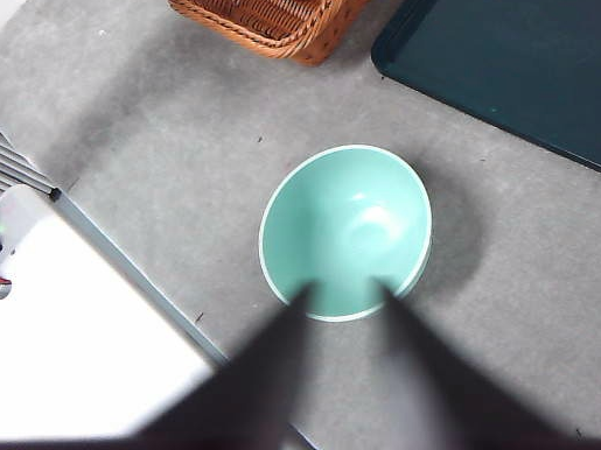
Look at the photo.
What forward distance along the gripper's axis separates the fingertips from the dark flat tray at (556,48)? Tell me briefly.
That'd be 0.301 m.
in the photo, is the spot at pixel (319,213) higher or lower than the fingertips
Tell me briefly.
In the photo, the spot at pixel (319,213) appears higher than the fingertips.
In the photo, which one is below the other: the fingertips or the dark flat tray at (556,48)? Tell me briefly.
The fingertips appear below the dark flat tray at (556,48) in the photo.
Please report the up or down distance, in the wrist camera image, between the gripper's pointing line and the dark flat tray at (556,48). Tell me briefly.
I'd say 0.012 m up.
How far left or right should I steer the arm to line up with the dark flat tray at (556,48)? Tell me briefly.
Should be 0.161 m to the right.
